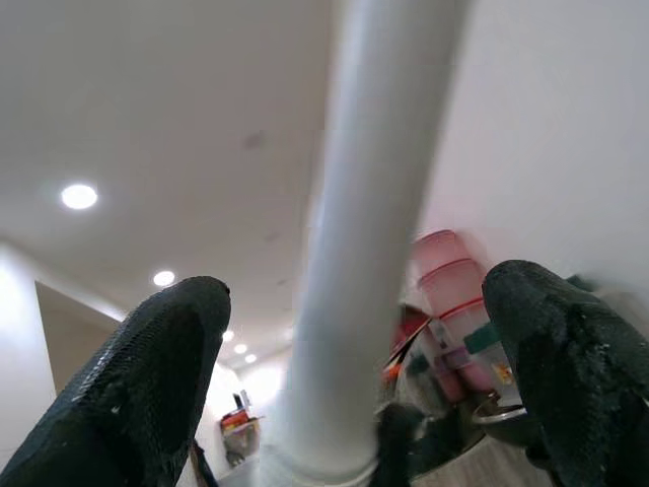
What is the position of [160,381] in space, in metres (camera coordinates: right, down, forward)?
(-0.027, 0.024, 0.068)

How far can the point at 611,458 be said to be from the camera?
0.200 ft

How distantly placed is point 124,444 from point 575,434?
0.070 metres

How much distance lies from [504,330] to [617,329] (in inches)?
1.07

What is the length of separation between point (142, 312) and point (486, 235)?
86.3cm

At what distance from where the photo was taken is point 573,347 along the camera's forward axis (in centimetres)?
6.6

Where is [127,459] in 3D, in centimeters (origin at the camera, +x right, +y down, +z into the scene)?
(-3.0, 3.3, 6.1)

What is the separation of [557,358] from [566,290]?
1.5 cm

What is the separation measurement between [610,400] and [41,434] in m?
0.081

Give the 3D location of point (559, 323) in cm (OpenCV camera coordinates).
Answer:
(4.0, 1.4, 7.0)

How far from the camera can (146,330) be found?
7.0cm

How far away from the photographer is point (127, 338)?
0.068 metres

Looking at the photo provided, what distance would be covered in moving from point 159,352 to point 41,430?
0.060ft

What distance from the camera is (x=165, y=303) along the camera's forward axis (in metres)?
0.078

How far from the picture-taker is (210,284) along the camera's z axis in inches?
3.73

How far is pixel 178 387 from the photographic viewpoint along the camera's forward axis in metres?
0.072

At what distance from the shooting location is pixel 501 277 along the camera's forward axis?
0.307ft

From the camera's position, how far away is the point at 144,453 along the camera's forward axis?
2.53 inches
